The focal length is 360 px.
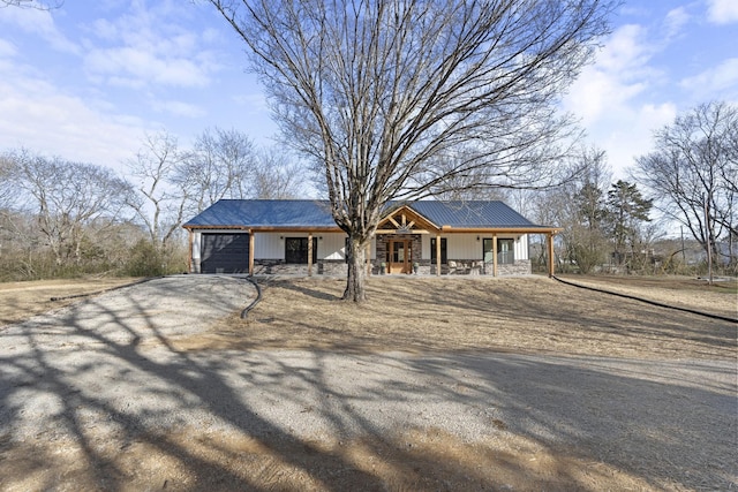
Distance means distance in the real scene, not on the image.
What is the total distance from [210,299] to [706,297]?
1916cm

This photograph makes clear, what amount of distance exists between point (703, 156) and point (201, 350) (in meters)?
37.9

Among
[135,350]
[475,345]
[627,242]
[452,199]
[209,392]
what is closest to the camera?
[209,392]

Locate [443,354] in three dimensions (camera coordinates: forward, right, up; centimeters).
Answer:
(577, 118, -172)

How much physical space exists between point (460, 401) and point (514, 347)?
12.6 ft

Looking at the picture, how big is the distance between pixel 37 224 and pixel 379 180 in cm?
2542

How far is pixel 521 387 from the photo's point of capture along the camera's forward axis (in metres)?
3.94

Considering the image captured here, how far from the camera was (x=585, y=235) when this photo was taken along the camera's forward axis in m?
28.0

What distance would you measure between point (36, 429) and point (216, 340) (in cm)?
369

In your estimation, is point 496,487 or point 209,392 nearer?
point 496,487

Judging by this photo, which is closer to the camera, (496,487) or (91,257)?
(496,487)

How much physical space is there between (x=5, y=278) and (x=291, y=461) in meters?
23.7

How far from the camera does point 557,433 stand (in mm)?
2852

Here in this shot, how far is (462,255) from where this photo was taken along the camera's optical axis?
66.2 feet

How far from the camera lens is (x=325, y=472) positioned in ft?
7.59

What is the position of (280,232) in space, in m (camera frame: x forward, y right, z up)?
(18.88, -4.59, 0.72)

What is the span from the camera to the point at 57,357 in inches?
203

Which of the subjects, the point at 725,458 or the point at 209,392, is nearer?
the point at 725,458

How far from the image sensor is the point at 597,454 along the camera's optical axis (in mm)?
2553

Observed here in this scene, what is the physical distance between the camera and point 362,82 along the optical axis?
9.74 m

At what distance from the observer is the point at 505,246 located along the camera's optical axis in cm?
2045

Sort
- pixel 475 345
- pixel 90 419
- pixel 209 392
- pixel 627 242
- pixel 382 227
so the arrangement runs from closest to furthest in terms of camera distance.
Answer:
pixel 90 419, pixel 209 392, pixel 475 345, pixel 382 227, pixel 627 242

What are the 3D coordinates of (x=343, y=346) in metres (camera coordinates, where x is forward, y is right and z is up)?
(6.27, -0.45, -1.73)
